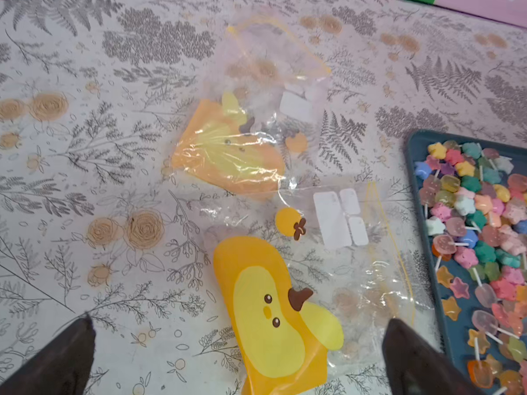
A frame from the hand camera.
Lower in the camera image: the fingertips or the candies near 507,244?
the fingertips

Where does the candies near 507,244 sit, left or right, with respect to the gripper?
right

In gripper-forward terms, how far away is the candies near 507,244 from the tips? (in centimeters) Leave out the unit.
19.2

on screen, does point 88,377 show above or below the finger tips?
below

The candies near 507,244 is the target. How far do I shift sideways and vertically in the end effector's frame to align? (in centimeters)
right: 29.8 / down: 13.9

